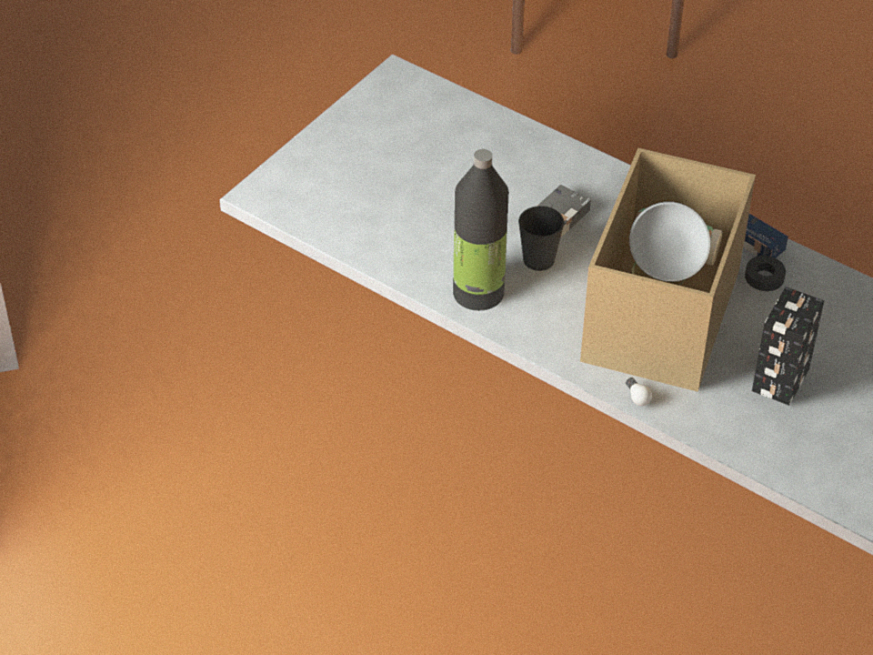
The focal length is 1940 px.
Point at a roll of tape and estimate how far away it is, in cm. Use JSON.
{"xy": [765, 280], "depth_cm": 331.9}
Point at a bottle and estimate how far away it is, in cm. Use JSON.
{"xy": [480, 236], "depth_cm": 316.3}
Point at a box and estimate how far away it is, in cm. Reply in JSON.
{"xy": [787, 346], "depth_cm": 305.9}
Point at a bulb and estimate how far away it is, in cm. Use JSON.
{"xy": [638, 392], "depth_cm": 312.4}
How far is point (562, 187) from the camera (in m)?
3.464
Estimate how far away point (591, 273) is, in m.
3.060
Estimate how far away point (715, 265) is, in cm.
336.5
